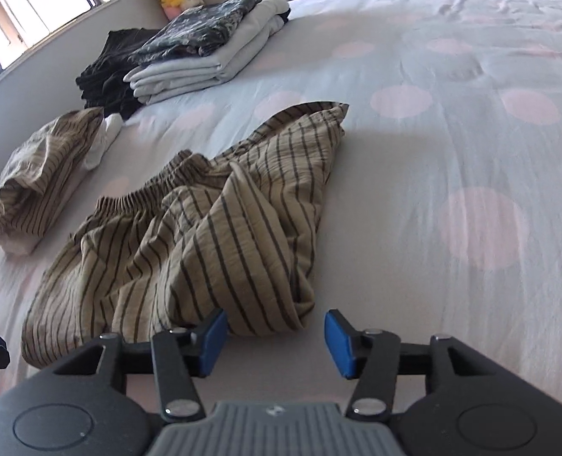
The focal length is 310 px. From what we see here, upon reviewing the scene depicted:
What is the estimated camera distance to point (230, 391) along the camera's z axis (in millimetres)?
182

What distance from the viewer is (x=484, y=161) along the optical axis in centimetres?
22.5

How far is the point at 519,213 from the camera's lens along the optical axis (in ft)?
0.605

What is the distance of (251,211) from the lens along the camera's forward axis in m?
0.196

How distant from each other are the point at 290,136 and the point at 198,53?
34.4 cm

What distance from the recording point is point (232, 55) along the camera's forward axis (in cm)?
48.1

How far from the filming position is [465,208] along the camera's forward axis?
20.5 centimetres

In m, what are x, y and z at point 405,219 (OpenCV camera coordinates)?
(0.091, -0.007, 0.219)

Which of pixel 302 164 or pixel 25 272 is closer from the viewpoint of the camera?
pixel 302 164

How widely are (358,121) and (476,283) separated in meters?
0.208

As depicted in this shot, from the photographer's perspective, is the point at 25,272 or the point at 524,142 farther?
the point at 25,272

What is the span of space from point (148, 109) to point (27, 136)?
45.79 inches

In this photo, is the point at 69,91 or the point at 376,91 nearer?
the point at 376,91

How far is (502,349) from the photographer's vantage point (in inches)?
5.45

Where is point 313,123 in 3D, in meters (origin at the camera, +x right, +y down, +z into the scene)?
(0.030, -0.096, 0.277)

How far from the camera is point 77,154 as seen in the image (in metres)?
0.440

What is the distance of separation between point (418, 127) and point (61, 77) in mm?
1780
